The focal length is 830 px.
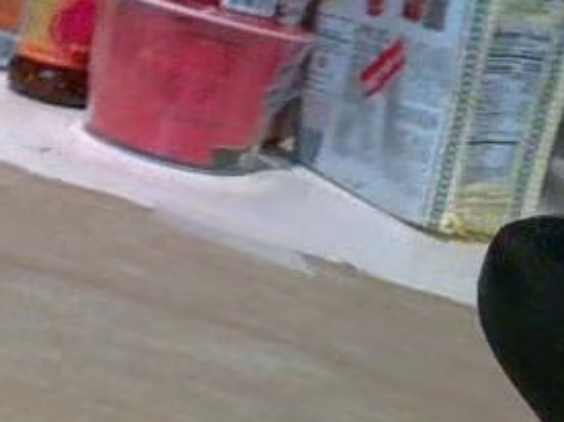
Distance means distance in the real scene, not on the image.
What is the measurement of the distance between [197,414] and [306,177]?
1.009 ft

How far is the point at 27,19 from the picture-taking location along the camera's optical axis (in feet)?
1.60

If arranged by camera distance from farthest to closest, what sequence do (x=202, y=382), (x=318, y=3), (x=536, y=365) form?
(x=318, y=3) > (x=202, y=382) > (x=536, y=365)

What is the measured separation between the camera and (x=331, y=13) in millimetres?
496

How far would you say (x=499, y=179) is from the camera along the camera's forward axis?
456 millimetres

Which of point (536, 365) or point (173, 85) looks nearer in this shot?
point (536, 365)

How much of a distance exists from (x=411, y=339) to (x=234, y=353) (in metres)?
0.08

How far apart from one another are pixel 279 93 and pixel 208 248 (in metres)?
0.16

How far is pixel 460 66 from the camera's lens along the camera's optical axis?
420 mm

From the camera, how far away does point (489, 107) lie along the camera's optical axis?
438 millimetres

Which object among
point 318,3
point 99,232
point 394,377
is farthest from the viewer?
point 318,3

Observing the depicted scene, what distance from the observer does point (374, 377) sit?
253 mm

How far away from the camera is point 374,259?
1.221 ft

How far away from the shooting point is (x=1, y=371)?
7.50 inches

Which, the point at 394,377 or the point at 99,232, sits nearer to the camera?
the point at 394,377

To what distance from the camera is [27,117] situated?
17.71 inches

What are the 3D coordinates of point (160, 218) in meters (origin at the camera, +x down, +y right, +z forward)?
(0.003, -0.051, 0.341)

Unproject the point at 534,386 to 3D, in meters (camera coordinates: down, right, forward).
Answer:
(0.020, 0.028, 0.100)

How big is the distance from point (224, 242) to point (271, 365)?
3.96 inches

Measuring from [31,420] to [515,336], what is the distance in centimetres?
11.5

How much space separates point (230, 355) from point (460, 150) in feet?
0.77

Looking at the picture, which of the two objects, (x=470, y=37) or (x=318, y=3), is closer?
(x=470, y=37)

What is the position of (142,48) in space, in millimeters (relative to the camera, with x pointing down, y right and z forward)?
(-84, -72, 416)
